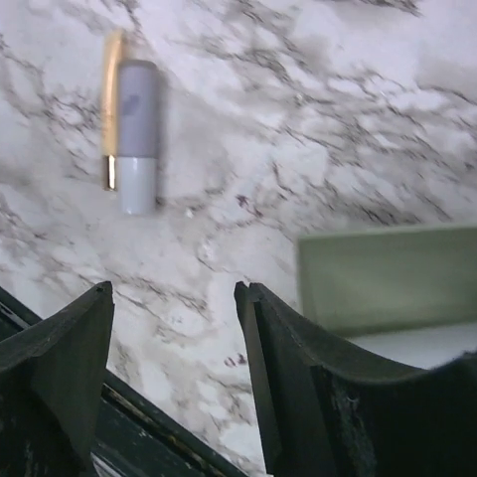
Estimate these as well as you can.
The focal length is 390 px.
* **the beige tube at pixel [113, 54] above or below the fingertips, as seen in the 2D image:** Above.
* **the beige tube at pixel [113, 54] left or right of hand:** Left.
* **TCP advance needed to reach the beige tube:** 0.231 m.
